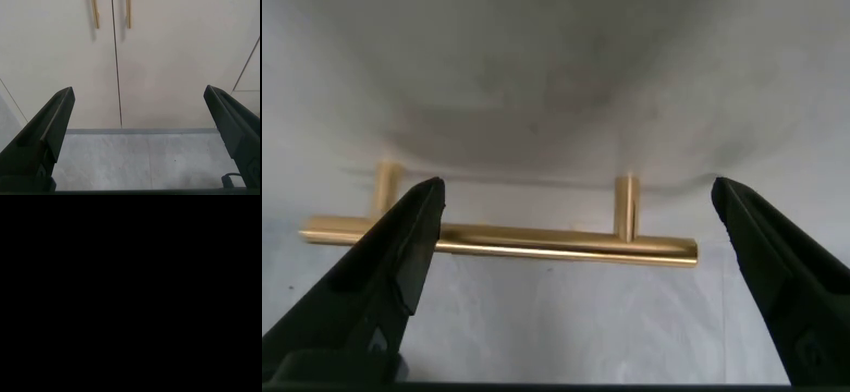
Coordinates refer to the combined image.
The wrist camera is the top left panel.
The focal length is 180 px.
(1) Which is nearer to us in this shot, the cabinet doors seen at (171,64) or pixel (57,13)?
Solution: Pixel (57,13)
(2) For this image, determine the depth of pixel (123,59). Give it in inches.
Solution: Approx. 21.1 inches
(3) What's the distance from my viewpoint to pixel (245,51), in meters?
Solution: Approx. 0.521 meters
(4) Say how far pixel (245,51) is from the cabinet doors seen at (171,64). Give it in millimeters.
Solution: Approx. 214 millimeters
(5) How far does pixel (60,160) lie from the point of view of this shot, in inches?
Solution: Approx. 30.8 inches
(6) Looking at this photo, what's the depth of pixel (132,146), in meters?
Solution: Approx. 0.828 meters
